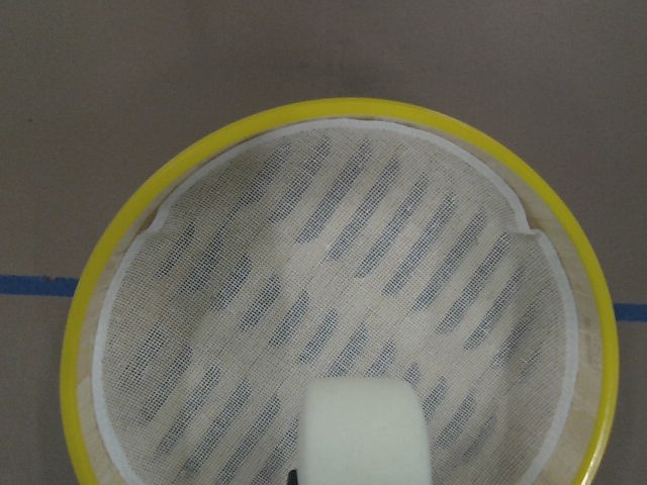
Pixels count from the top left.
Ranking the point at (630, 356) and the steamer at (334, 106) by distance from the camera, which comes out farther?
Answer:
The point at (630, 356).
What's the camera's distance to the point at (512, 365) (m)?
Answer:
0.23 m.
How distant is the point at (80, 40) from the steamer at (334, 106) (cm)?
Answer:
Roughly 14 cm.
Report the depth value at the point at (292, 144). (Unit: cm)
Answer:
Looks like 20 cm.
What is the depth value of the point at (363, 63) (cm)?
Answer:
Around 23 cm.
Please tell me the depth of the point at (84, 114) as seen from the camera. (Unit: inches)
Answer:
Somewhere near 9 in.
